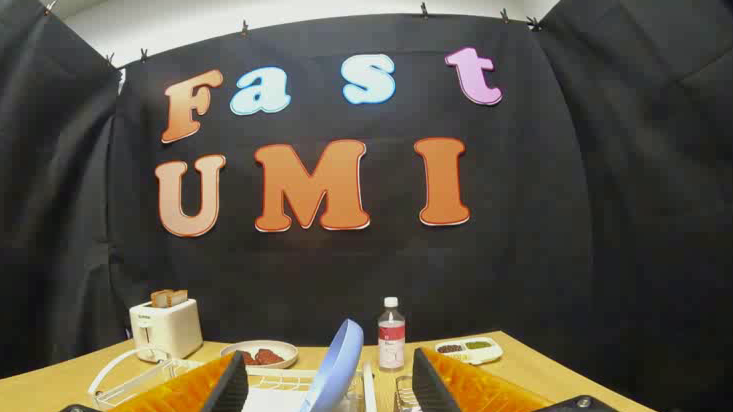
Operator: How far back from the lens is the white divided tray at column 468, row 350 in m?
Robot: about 0.642 meters
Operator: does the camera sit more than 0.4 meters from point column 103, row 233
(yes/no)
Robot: yes
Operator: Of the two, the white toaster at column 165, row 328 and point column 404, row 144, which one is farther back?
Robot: point column 404, row 144
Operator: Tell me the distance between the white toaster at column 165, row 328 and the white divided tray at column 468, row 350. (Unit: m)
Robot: about 0.671 meters
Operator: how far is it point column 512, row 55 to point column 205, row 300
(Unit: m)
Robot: about 1.482 meters
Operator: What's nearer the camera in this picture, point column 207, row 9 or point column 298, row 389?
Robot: point column 298, row 389
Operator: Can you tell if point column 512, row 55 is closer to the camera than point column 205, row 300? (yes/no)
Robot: no
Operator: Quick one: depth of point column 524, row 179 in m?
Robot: about 0.950 meters
